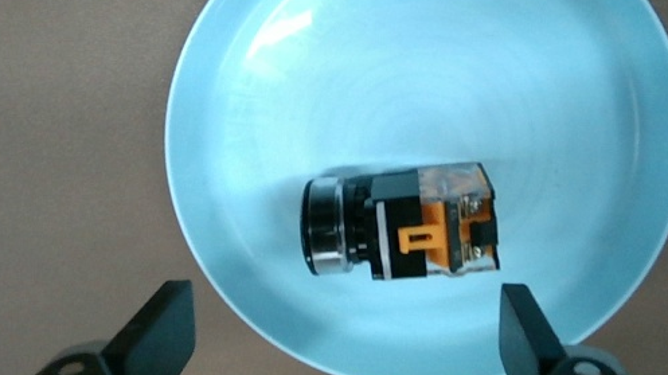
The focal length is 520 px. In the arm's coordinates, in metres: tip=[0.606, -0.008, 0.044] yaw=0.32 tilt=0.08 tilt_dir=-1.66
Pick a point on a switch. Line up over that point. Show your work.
Switch: pixel (402, 225)
Going straight down, the gripper lands at: (352, 281)
Offset right in the picture ≈ 0.018 m
Offset up in the picture ≈ 0.023 m
Picture right, in the arm's axes = (cos(yaw), sin(yaw)) = (cos(0.32), sin(0.32)) = (0.949, 0.315)
Picture up, in the arm's axes = (-sin(yaw), cos(yaw)) = (-0.315, 0.949)
Move = offset right · picture right + offset up · picture up = 0.018 · (0.949, 0.315) + 0.023 · (-0.315, 0.949) = (0.010, 0.027) m
New position = tip + move = (0.606, -0.008) + (0.010, 0.027) = (0.616, 0.019) m
Length of the move = √(0.010² + 0.027²) = 0.029 m
Lined up already (within 0.02 m)? 0.029 ≥ 0.02, so no
